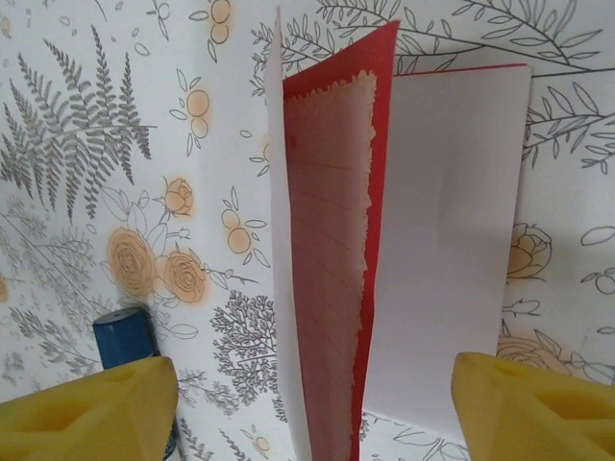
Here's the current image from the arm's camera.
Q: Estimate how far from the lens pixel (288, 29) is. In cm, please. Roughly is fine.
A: 13 cm
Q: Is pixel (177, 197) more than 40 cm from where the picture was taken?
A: Nope
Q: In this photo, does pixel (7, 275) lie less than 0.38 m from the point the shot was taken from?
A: Yep
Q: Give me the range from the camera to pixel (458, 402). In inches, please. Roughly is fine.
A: 4 in
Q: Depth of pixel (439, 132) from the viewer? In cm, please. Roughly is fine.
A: 12 cm
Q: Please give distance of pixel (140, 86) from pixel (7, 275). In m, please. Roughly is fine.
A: 0.21 m
